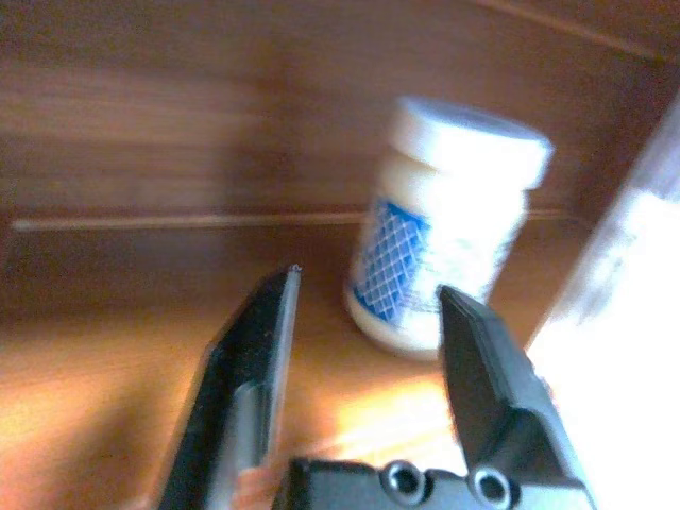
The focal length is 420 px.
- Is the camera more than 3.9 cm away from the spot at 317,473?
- Yes
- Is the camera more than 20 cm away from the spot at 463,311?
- No
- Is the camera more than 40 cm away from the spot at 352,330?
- No
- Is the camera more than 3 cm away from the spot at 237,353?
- Yes
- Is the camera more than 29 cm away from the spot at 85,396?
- No
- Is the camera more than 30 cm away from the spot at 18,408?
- No
